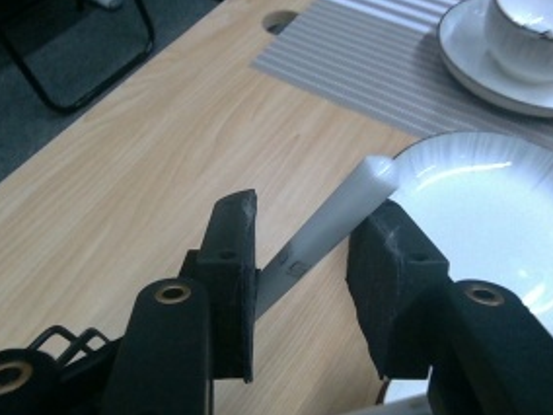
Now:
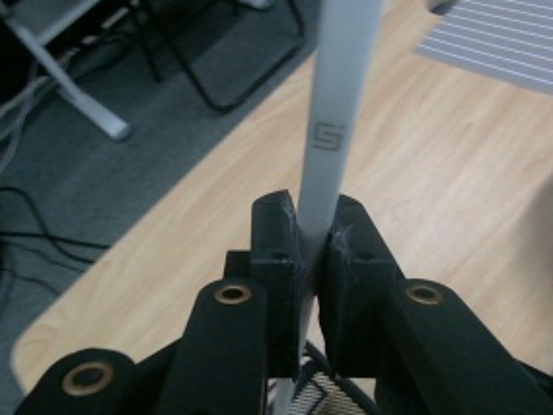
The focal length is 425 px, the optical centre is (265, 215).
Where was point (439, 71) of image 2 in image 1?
[272, 85]
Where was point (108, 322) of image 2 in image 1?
out of view
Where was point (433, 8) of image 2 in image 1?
[268, 27]
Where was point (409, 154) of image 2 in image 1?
[244, 162]
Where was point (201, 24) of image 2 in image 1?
[39, 15]
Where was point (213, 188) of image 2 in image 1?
[38, 192]
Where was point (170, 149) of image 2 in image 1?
out of view
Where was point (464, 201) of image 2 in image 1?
[292, 206]
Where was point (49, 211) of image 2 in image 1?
out of view
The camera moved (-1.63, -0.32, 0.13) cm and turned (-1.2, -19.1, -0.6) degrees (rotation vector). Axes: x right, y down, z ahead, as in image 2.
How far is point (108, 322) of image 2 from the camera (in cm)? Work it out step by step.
Match in image 1: out of view, so can't triangulate
Depth ≈ 36.1 cm
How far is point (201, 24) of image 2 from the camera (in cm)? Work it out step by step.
Match in image 1: (39, 15)
Lens distortion: small
Without the rotation = (39, 15) rotated by (1.2, 19.1, 0.6) degrees = (199, 25)
Disparity in x = 199 − 201 = -2 px, too small to triangulate
Depth ≈ 171.7 cm
